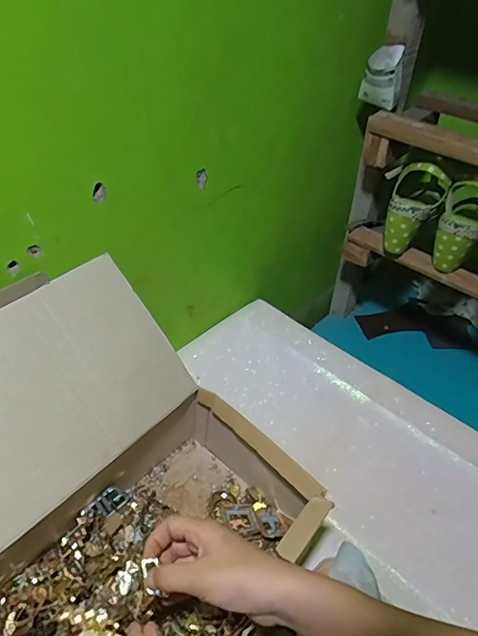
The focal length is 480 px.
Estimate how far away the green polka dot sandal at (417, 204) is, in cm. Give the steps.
Opposite edges: (432, 163), (392, 256)
Physical size ≈ 16.0 cm
Size in the image = √((432 - 392)² + (256 - 163)²) = 101 px
Depth = focal length · physical size / size in the image = 480 · 16.0 / 101 = 76.0 cm
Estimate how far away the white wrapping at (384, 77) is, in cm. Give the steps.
Opposite edges: (399, 44), (381, 108)
Physical size ≈ 10.1 cm
Size in the image = √((399 - 381)² + (108 - 44)²) = 66 px
Depth = focal length · physical size / size in the image = 480 · 10.1 / 66 = 73.5 cm
